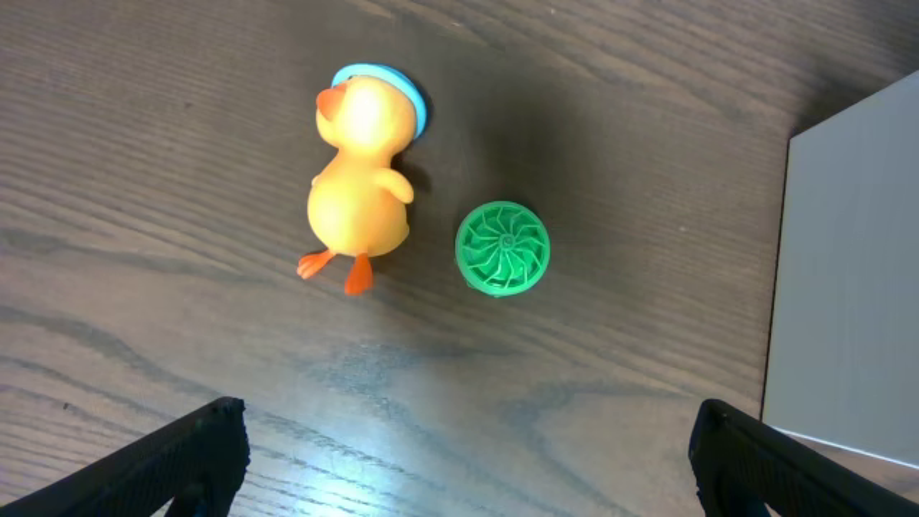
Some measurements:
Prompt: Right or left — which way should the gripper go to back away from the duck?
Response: Right

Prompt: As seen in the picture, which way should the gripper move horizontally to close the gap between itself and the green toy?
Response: Right

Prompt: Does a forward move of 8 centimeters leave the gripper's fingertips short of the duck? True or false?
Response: True

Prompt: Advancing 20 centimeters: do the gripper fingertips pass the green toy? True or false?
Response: True

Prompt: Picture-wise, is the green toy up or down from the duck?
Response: Down

